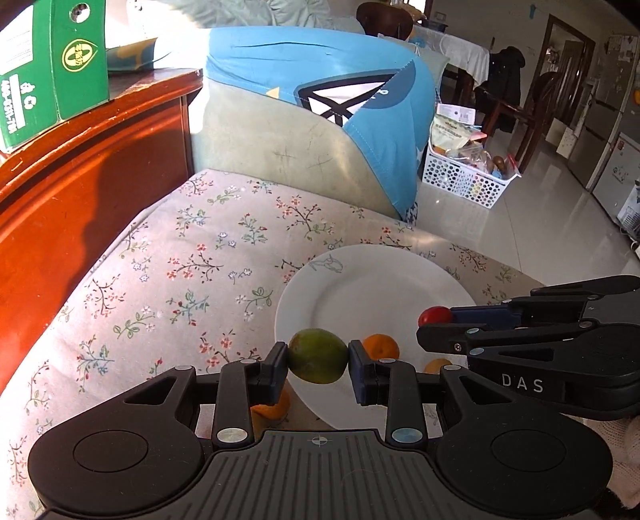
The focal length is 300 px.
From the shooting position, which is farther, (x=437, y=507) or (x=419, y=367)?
(x=419, y=367)

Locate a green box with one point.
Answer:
(52,68)

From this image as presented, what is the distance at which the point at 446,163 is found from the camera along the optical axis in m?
1.057

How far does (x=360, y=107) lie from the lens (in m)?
0.287

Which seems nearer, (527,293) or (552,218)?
(527,293)

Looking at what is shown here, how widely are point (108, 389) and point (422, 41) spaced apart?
238.0cm

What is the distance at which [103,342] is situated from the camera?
216mm

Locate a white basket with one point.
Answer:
(464, 180)

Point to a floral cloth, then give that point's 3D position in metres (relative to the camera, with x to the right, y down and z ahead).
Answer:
(180, 272), at (-0.143, -0.004, 0.281)

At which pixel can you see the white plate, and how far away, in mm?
[360,288], 288 mm

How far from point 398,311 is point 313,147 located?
0.219 m

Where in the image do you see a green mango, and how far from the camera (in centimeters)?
(318, 355), 13.7 centimeters

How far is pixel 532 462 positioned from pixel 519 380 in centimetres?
5.8

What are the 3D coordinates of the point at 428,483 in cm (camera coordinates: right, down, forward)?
(2.1, 4.0, 4.4)

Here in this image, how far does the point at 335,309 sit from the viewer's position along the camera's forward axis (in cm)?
27.0

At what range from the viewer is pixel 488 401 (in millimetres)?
75

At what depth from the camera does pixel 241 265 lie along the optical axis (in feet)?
0.968

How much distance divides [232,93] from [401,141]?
219 mm

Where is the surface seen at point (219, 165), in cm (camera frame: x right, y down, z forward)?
(-15.0, -16.3, 39.9)

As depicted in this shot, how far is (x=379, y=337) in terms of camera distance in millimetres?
228

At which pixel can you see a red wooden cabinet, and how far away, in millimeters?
(80,180), 217 millimeters

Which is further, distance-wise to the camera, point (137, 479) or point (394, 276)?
point (394, 276)

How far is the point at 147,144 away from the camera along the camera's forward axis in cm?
29.2
